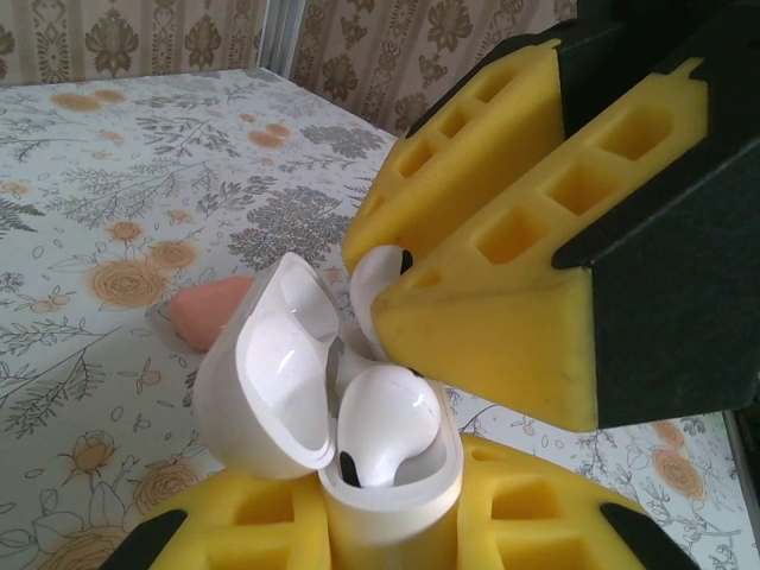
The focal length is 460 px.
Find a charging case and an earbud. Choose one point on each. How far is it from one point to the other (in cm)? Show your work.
Charging case: pixel (265, 391), depth ≈ 6.1 cm
Earbud: pixel (388, 416), depth ≈ 6.4 cm
Offset across the image ≈ 1.7 cm
Depth offset = 6.4 − 6.1 = 0.3 cm
Straight-line distance = √(offset across the image² + depth offset²) = √(1.7² + 0.3²) = 1.7 cm
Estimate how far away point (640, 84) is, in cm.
7.1
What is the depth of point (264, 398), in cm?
6.0
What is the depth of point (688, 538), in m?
0.29
